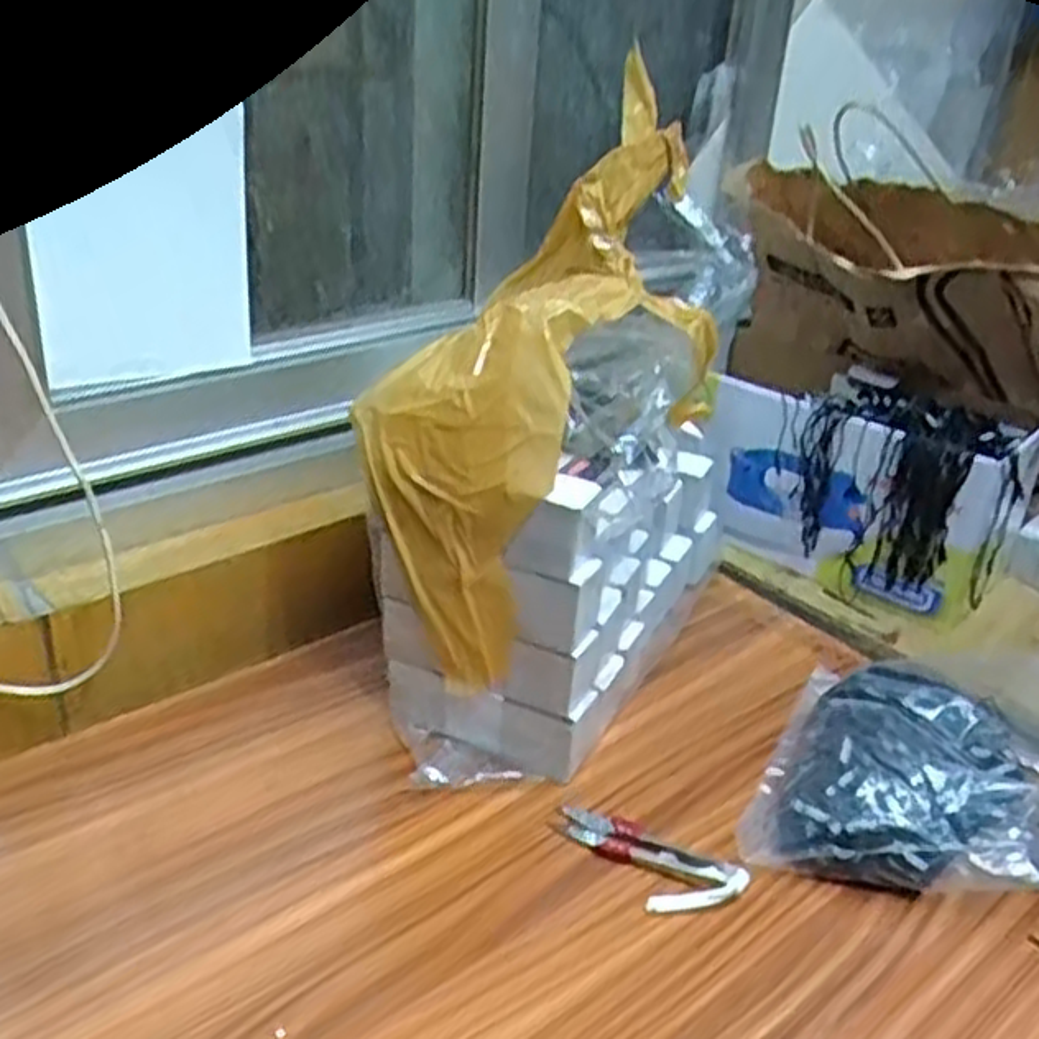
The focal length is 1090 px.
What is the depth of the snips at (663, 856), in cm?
57.0
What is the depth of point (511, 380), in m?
0.557
